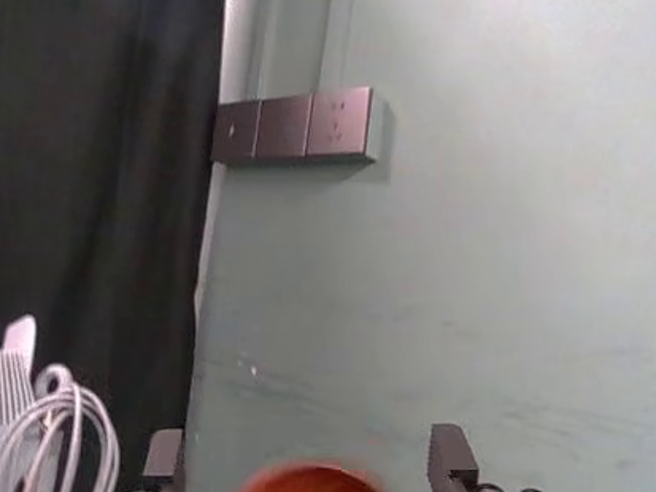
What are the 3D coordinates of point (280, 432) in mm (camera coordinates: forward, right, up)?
(822, -63, -242)

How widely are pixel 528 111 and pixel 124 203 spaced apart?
535 millimetres

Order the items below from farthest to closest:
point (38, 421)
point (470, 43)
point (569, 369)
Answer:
point (470, 43) → point (569, 369) → point (38, 421)

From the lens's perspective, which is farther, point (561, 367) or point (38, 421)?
point (561, 367)

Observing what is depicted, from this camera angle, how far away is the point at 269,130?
0.839 meters

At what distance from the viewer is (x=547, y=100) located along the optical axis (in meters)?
0.691

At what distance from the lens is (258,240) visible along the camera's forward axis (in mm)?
885

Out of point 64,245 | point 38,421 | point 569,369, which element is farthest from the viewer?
point 64,245

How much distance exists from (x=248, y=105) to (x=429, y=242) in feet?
1.058

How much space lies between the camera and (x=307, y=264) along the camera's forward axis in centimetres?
83.3

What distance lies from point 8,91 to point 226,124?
29.4cm

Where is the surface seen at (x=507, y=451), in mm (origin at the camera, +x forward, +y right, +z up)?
(670, 182, -210)

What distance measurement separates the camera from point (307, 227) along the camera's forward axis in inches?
33.10

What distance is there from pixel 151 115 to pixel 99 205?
0.152 m

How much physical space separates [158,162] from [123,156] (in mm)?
51

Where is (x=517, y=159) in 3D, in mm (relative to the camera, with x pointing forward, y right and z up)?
(702, 204, 95)

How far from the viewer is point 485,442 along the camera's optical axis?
2.245 feet

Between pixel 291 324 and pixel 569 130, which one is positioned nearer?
pixel 569 130

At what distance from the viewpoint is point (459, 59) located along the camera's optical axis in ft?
2.469

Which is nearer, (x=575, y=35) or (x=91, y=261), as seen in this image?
(x=575, y=35)

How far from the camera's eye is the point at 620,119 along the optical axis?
651 mm

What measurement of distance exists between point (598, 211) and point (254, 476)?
529 mm

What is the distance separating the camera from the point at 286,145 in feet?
2.686
